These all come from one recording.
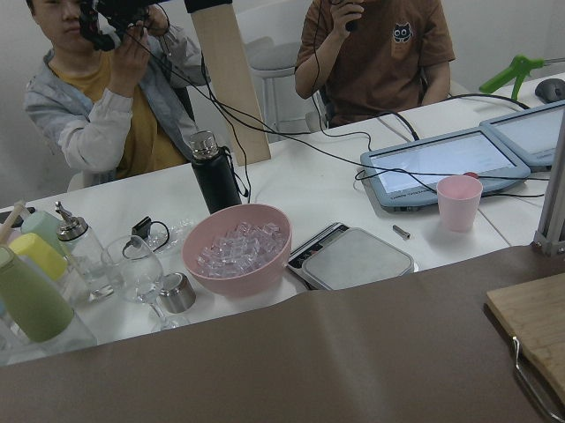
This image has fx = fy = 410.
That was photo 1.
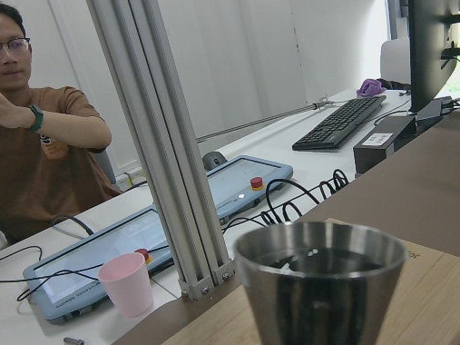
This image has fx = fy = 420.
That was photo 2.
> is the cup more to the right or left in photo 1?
Right.
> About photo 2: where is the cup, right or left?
Left.
